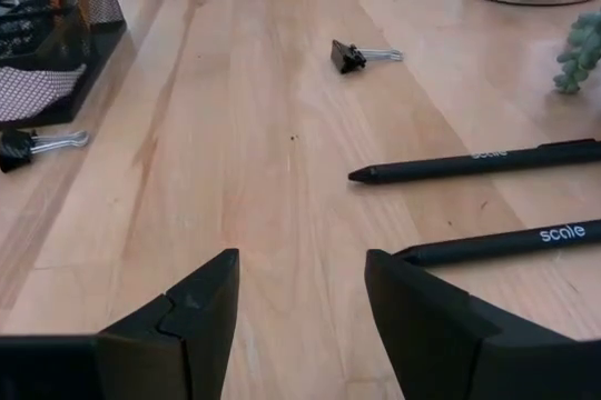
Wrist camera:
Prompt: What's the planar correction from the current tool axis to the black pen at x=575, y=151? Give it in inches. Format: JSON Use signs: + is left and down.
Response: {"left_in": -5.9, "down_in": -0.6}

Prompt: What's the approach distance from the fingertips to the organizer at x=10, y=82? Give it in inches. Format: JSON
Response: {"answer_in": 8.5}

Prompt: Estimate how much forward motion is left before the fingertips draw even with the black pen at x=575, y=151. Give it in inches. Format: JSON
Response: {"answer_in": 3.5}

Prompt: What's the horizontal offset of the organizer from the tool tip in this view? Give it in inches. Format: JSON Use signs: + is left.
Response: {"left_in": 8.9}

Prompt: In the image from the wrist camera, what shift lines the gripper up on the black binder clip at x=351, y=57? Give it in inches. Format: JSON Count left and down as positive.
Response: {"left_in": -2.1, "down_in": -2.5}

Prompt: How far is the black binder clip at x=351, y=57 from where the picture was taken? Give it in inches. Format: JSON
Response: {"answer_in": 11.1}

